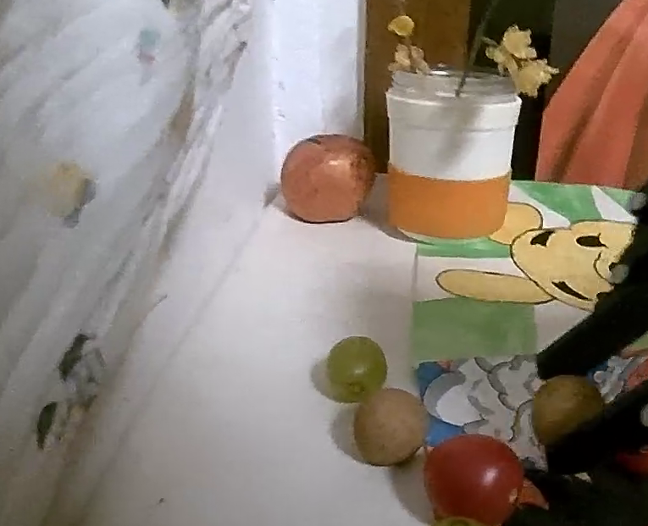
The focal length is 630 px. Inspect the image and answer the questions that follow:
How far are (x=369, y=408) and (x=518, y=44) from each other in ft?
0.648

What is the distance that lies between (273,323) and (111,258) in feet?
0.437

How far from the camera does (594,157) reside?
66.8cm

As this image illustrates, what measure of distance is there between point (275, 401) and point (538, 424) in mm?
106

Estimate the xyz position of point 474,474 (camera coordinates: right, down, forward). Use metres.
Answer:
(0.044, 0.062, 0.174)

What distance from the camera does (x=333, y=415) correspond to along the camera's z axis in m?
0.240

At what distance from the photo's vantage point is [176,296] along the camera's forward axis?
298 millimetres

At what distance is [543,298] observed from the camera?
321mm

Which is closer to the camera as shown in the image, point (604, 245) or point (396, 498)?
point (396, 498)

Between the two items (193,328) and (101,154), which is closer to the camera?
(101,154)

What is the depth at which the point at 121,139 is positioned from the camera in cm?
18.6

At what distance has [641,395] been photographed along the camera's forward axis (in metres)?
0.154

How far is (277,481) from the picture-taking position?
20.7 centimetres

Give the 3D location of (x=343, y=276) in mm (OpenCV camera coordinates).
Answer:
(11, 8, 354)

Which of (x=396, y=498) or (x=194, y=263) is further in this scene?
(x=194, y=263)

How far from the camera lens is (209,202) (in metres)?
0.346

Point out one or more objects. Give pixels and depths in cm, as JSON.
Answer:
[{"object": "white tabletop", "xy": [233, 434], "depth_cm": 23.2}]

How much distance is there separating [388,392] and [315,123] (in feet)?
1.001
